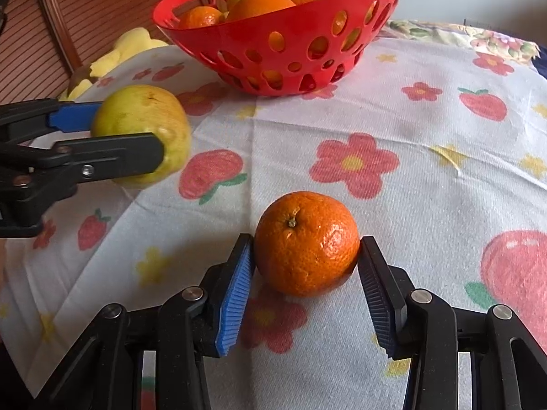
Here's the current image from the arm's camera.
Against the small orange at [307, 235] as a reference, what is the depth of the red basket at [314, 58] relative to the camera? Answer farther or closer.

farther

Measured against the small orange at [307, 235], does the flowered cloth at [454, 157] sit left or right in the frame?

right

If the robot picked up the red basket at [314, 58], which horizontal direction would it need to carry it to reach the flowered cloth at [454, 157]?

right

Thinking about the small orange at [307, 235], would the flowered cloth at [454, 157] need to go farther away from the camera or closer to the camera to end up in the same spot?

closer

